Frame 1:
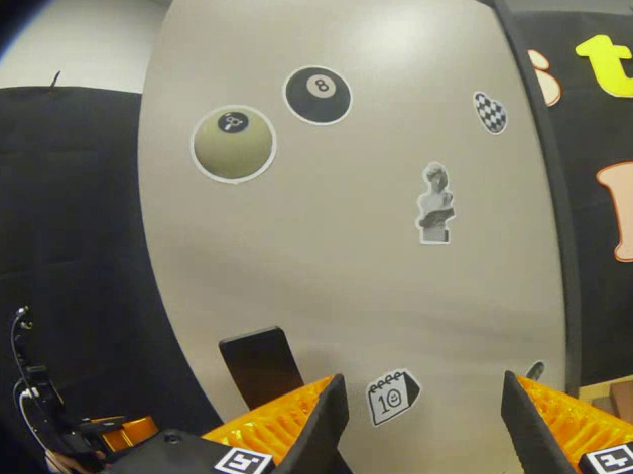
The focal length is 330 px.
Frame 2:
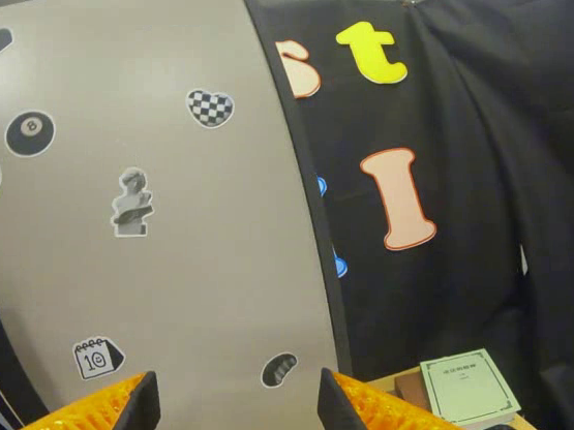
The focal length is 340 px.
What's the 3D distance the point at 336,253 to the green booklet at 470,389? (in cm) Going straight from the point at 336,253 to the green booklet at 470,389 covers 47.7 centimetres.
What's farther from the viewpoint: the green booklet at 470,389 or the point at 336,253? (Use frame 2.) From the camera's viewpoint, the farther of the green booklet at 470,389 and the point at 336,253 is the point at 336,253.
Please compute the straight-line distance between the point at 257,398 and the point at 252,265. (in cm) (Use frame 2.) Straight-line distance, the point at 257,398 to the point at 252,265: 16.5 centimetres.
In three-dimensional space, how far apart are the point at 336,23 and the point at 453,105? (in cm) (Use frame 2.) The 3D distance between the point at 336,23 and the point at 453,105 comes to 45.7 centimetres.
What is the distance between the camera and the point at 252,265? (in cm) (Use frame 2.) Relative to the camera, the point at 252,265 sits at a depth of 30.6 centimetres.
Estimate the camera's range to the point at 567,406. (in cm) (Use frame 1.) The range from the camera to the point at 567,406 is 7.6 centimetres.
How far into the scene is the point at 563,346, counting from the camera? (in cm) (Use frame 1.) From where the picture was taken, the point at 563,346 is about 27.1 centimetres away.
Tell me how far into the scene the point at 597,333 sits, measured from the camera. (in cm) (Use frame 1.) The picture puts the point at 597,333 at a depth of 54.1 centimetres.
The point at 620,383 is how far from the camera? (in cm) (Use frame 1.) The depth of the point at 620,383 is 41.1 centimetres.
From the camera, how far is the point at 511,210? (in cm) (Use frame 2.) The point at 511,210 has a depth from the camera of 76.2 centimetres.
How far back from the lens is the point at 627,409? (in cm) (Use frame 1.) Relative to the camera, the point at 627,409 sits at a depth of 33.1 centimetres.
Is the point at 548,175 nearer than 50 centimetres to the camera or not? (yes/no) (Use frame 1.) yes
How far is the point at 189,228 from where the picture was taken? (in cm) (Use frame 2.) From the look of it, the point at 189,228 is 27.4 centimetres from the camera.
